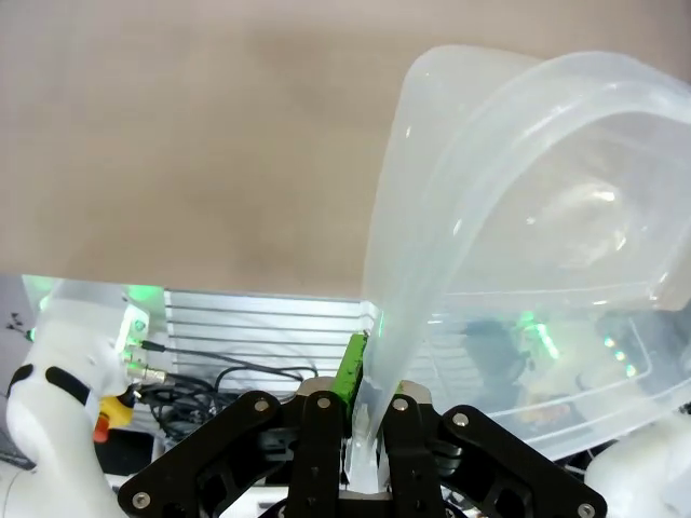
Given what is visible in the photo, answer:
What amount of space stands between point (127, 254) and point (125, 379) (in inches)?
10.52

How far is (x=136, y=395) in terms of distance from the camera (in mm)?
592

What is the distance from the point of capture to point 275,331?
0.582m

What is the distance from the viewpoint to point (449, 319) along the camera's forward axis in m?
0.248

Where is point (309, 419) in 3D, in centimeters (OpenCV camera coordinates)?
(-1.0, 4.2, 9.9)

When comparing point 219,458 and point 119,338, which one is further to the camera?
point 119,338

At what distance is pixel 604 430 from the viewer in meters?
0.199

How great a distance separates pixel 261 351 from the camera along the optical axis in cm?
59.6

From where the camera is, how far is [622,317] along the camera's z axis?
0.261 m

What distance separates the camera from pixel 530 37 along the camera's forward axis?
26.9cm

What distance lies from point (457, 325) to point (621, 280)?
0.459 ft

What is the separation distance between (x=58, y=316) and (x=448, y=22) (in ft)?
1.754

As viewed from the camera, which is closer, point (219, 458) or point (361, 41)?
point (219, 458)

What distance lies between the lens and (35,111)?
23.2 cm

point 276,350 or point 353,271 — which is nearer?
point 353,271

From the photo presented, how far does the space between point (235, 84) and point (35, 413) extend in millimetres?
371

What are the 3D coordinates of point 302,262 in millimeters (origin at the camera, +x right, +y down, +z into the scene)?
(-39, -2, 359)

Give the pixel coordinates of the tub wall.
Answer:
(420, 281)
